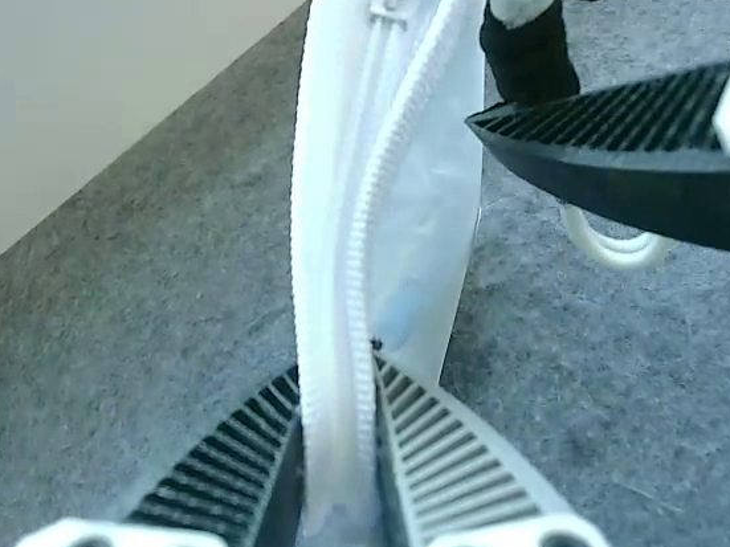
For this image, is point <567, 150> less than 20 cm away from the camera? Yes.
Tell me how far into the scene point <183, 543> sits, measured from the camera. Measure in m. I'd say 0.075 m.
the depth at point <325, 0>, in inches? Point <325, 0> sits about 4.1 in away.
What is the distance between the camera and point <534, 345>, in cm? Somewhere near 27.9 cm.
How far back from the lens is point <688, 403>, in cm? Estimated at 24.8 cm.
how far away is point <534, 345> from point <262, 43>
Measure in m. About 0.308 m apart.
